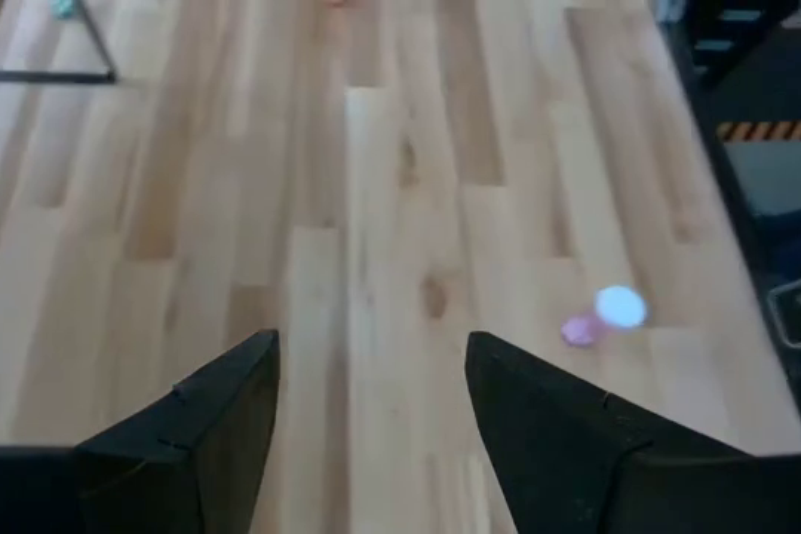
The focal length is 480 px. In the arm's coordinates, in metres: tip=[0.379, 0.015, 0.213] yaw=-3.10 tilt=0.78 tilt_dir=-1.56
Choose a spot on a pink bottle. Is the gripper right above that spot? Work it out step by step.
Pink bottle: at (602, 315)
Where the gripper would land: (347, 443)
Error right in the picture ≈ 0.158 m
Error up in the picture ≈ 0.070 m
Picture right, in the arm's axes = (cos(yaw), sin(yaw)) = (cos(-3.10), sin(-3.10)) = (-0.999, -0.042)
Picture up, in the arm's axes = (-sin(yaw), cos(yaw)) = (0.042, -0.999)
Move = error right × picture right + error up × picture up = 0.158 × (-0.999, -0.042) + 0.070 × (0.042, -0.999) = (-0.155, -0.077) m
Goal = tip + move = (0.379, 0.015) + (-0.155, -0.077) = (0.224, -0.062) m
Distance to move = √((-0.155)² + (-0.077)²) = 0.173 m
Lined up (within 0.02 m)? 0.173 ≥ 0.02, so no
